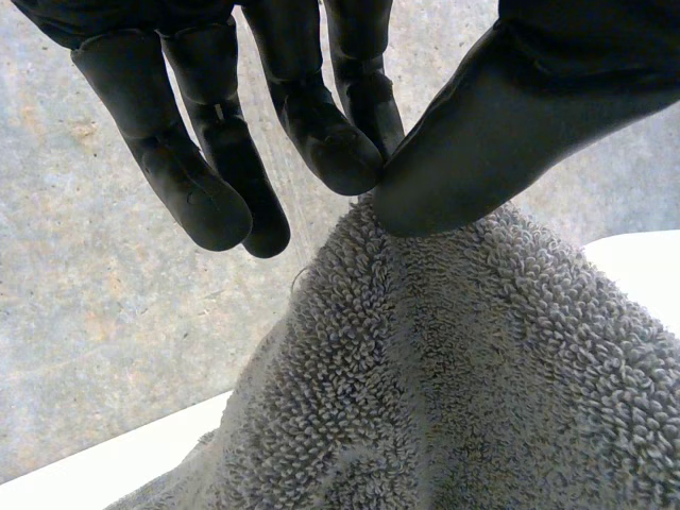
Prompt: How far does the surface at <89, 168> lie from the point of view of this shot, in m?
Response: Roughly 0.557 metres.

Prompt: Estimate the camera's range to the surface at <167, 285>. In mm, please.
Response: That's 590 millimetres.

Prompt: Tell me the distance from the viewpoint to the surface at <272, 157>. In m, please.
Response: Approximately 0.645 metres.

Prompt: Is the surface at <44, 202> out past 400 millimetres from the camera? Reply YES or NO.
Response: YES

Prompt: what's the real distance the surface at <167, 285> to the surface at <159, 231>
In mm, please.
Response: Roughly 77 millimetres in a straight line.

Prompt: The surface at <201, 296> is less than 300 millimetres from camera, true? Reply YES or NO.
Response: NO

